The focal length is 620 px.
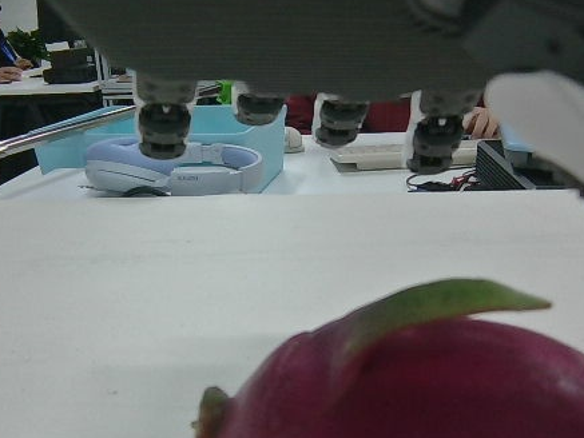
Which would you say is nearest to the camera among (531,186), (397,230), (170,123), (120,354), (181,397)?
(170,123)

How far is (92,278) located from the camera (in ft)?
1.405

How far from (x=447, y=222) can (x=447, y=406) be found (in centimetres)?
39.1

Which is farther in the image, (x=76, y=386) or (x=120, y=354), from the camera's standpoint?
(x=120, y=354)

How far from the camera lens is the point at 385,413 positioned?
12.9cm

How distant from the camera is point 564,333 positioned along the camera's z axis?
336 mm

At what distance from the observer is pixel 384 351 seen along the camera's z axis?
0.452ft

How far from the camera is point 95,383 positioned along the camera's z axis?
1.004 feet

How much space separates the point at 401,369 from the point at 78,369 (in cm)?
23.5

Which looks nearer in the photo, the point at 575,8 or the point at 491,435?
the point at 575,8

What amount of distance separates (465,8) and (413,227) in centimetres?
42.4

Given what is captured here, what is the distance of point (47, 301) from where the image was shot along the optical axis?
1.302 ft

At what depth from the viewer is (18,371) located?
1.048ft

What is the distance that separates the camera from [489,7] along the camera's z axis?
75 mm

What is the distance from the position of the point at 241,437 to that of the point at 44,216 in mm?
473

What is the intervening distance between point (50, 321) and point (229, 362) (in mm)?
126

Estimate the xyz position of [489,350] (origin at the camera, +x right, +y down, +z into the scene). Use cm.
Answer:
(4.3, 2.9, 13.5)

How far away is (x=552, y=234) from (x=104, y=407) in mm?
347

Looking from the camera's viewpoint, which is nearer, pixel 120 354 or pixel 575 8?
pixel 575 8

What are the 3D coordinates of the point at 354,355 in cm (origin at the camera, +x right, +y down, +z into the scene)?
(1.4, 3.0, 13.6)

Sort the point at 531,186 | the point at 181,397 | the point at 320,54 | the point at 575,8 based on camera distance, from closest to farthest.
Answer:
the point at 575,8 < the point at 320,54 < the point at 181,397 < the point at 531,186

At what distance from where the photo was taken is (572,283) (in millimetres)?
391

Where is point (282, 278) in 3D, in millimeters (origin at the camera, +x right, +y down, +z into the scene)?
(-6, 40, 416)
